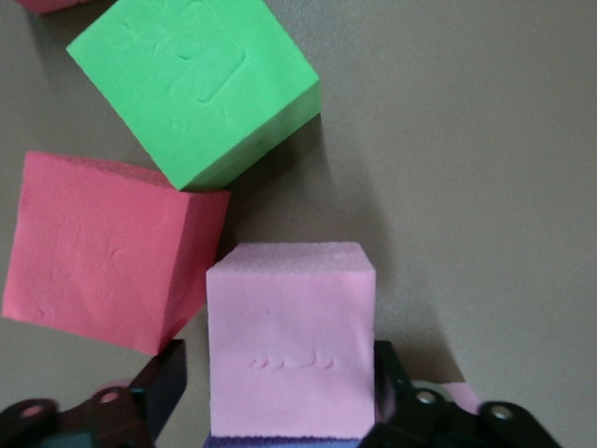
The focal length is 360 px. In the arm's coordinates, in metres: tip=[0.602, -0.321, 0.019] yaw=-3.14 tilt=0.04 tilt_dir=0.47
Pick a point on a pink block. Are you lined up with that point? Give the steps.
Pink block: pixel (113, 256)
Going straight down, the gripper lands at: (278, 364)
Offset right in the image ≈ -0.053 m
Offset up in the image ≈ 0.057 m
Image right, in the arm's axes = (cos(yaw), sin(yaw)) = (cos(-3.14), sin(-3.14)) = (-1.000, -0.002)
Image up, in the arm's axes = (-sin(yaw), cos(yaw)) = (0.002, -1.000)
Move = offset right × image right + offset up × image up = -0.053 × (-1.000, -0.002) + 0.057 × (0.002, -1.000) = (0.053, -0.057) m
New position = tip + move = (0.602, -0.321) + (0.053, -0.057) = (0.655, -0.378) m
Distance to move = √(0.053² + (-0.057)²) = 0.078 m
Lined up (within 0.02 m)? 0.078 ≥ 0.02, so no
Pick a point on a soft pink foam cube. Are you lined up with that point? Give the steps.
Soft pink foam cube: pixel (291, 305)
Going straight down, the gripper lands at: (278, 364)
Offset right in the image ≈ 0.008 m
Offset up in the image ≈ 0.036 m
Image right, in the arm's axes = (cos(yaw), sin(yaw)) = (cos(-3.14), sin(-3.14)) = (-1.000, -0.002)
Image up, in the arm's axes = (-sin(yaw), cos(yaw)) = (0.002, -1.000)
Move = offset right × image right + offset up × image up = 0.008 × (-1.000, -0.002) + 0.036 × (0.002, -1.000) = (-0.008, -0.036) m
New position = tip + move = (0.602, -0.321) + (-0.008, -0.036) = (0.594, -0.357) m
Distance to move = √((-0.008)² + (-0.036)²) = 0.037 m
Lined up (within 0.02 m)? 0.037 ≥ 0.02, so no
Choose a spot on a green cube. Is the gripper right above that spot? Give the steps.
Green cube: pixel (208, 79)
Going straight down, the gripper lands at: (278, 364)
Offset right in the image ≈ -0.016 m
Offset up in the image ≈ 0.115 m
Image right, in the arm's axes = (cos(yaw), sin(yaw)) = (cos(-3.14), sin(-3.14)) = (-1.000, -0.002)
Image up, in the arm's axes = (-sin(yaw), cos(yaw)) = (0.002, -1.000)
Move = offset right × image right + offset up × image up = -0.016 × (-1.000, -0.002) + 0.115 × (0.002, -1.000) = (0.016, -0.115) m
New position = tip + move = (0.602, -0.321) + (0.016, -0.115) = (0.618, -0.436) m
Distance to move = √(0.016² + (-0.115)²) = 0.116 m
Lined up (within 0.02 m)? 0.116 ≥ 0.02, so no
